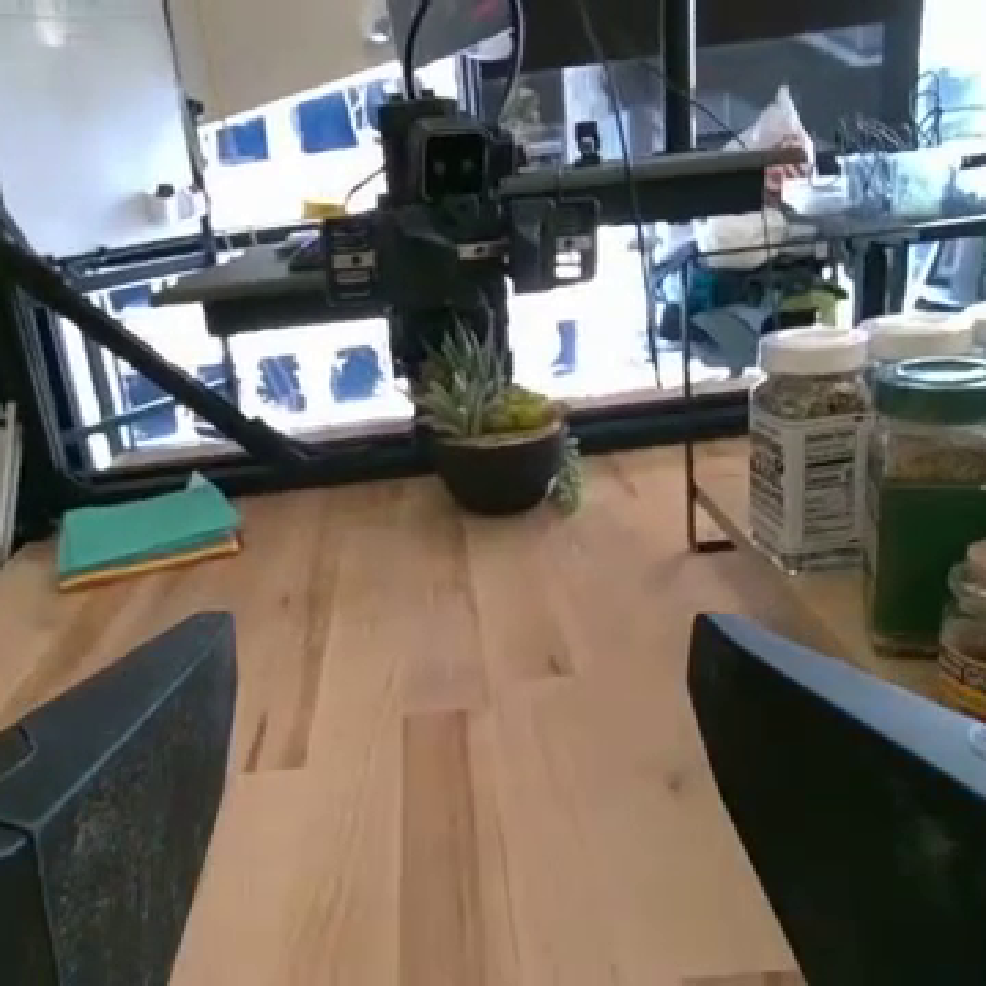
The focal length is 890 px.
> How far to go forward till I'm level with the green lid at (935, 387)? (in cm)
roughly 19.9 cm
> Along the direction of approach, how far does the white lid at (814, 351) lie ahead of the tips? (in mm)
roughly 280 mm
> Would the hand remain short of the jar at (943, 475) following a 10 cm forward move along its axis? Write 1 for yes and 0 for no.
1
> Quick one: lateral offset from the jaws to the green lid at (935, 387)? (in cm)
right 17.8 cm
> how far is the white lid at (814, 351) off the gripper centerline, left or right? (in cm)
right 17.4 cm
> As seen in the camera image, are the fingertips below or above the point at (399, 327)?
below
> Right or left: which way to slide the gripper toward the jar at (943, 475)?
right
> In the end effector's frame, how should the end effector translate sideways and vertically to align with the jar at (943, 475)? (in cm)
right 18.3 cm / down 4.5 cm
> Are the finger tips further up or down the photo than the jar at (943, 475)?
down
